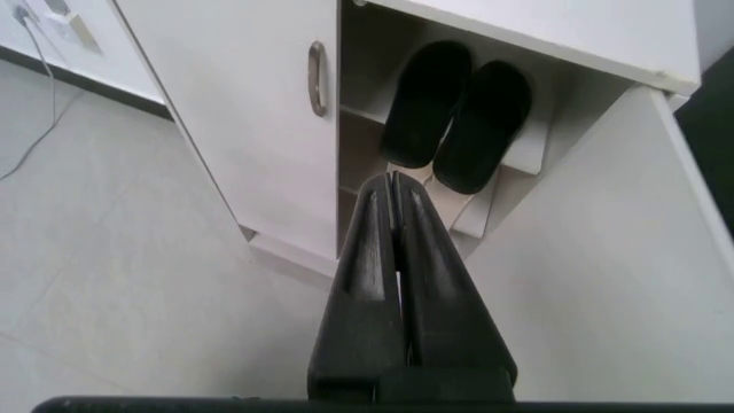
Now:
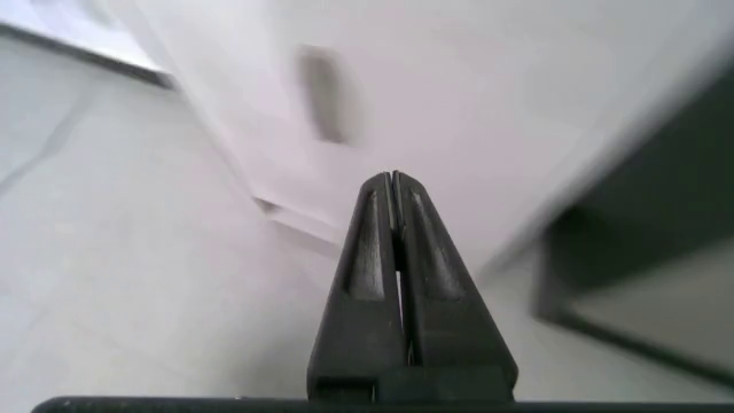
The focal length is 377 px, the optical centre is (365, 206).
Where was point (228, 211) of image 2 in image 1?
[207, 236]
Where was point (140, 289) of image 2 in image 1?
[112, 314]
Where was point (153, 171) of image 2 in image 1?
[129, 193]
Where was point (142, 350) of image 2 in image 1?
[112, 377]
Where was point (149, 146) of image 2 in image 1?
[126, 168]
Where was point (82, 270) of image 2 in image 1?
[48, 293]
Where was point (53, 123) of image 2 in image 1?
[22, 140]
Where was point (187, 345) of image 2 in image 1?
[160, 371]
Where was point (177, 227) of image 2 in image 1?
[153, 251]
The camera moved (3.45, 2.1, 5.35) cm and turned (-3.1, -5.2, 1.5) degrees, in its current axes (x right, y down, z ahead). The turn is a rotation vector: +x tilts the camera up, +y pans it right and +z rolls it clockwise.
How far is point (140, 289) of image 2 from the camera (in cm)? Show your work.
Same point in image 1: (112, 314)
Lens distortion: small
Corrected for the turn = (112, 314) rotated by (3.1, 5.2, -1.5) degrees = (164, 293)
Shift in x = 164 - 140 = 24 px
Pixels from centre = 164 - 365 = -201 px
Depth = (focal length * move right - pixels from centre * move ahead) / shift = (377 * 3.45 - (-201) * 5.35) / 24 = (1300.65 - (-1075.35)) / 24 = 2376 / 24 = 99.0 cm
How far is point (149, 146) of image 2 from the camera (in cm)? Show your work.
Same point in image 1: (126, 168)
Lens distortion: small
Corrected for the turn = (126, 168) rotated by (3.1, 5.2, -1.5) degrees = (169, 155)
Shift in x = 169 - 149 = 20 px
Pixels from centre = 169 - 365 = -196 px
Depth = (focal length * move right - pixels from centre * move ahead) / shift = (377 * 3.45 - (-196) * 5.35) / 20 = (1300.65 - (-1048.6)) / 20 = 2349.25 / 20 = 117.5 cm
